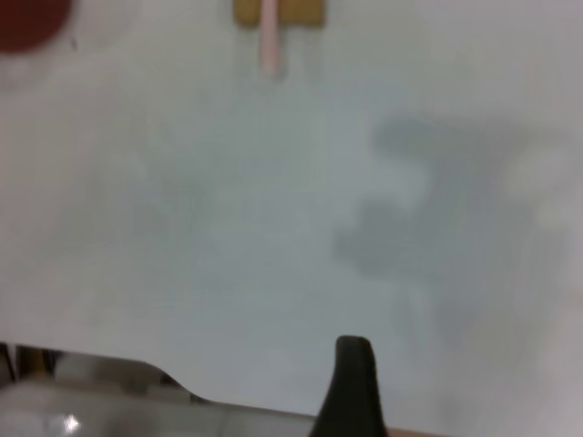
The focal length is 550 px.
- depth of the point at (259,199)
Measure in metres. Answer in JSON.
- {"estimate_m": 0.413}
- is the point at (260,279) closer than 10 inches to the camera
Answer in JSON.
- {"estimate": false}
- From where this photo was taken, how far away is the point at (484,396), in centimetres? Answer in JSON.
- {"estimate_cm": 40.9}
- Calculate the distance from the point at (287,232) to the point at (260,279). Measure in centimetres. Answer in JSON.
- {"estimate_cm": 4.2}
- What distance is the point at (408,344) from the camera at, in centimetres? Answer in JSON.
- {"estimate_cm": 41.0}
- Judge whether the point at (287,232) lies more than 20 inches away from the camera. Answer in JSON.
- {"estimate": false}
